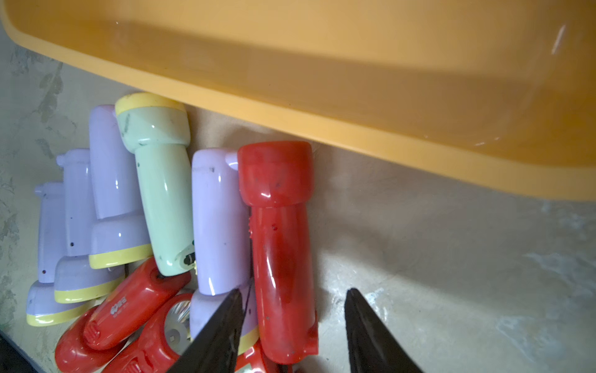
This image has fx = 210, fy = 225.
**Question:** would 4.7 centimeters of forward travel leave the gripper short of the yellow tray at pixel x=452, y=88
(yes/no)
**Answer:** yes

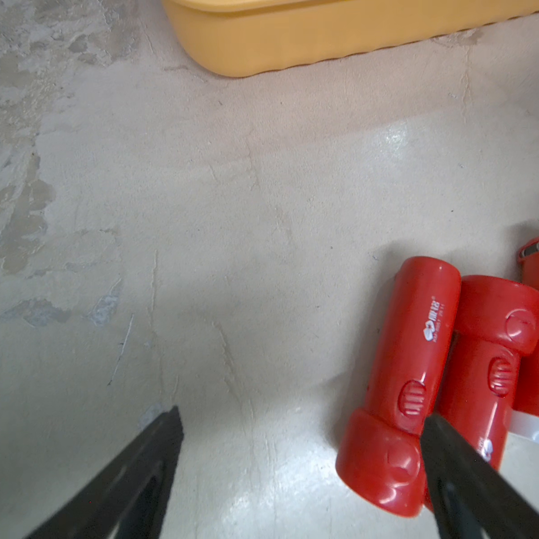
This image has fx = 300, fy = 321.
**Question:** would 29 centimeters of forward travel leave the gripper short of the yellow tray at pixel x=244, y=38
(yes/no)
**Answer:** no

